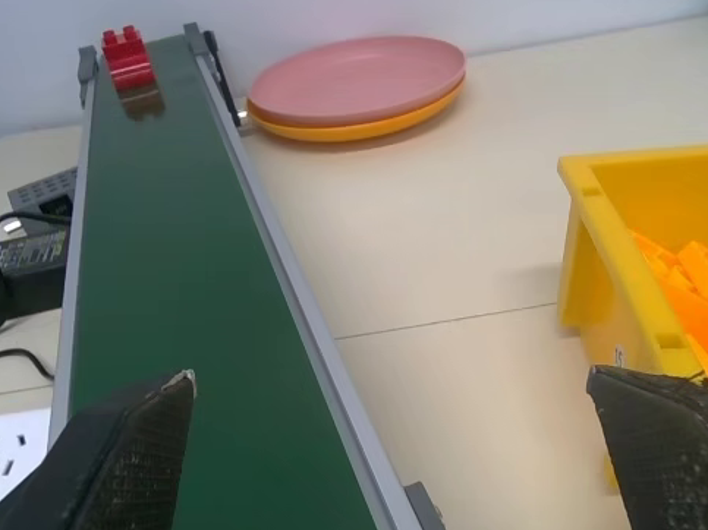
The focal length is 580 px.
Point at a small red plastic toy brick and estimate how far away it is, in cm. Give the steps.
Location: (126, 53)
Edge pixels: (108, 63), (146, 52)
Span in the image = √((146 − 108)² + (63 − 52)²) = 40 px
True span ≈ 3.3 cm
Depth = focal length × true span / span in the image = 580 × 3.3 / 40 = 47.9 cm
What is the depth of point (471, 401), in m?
0.266
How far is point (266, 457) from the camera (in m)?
0.174
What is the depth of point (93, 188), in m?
0.343
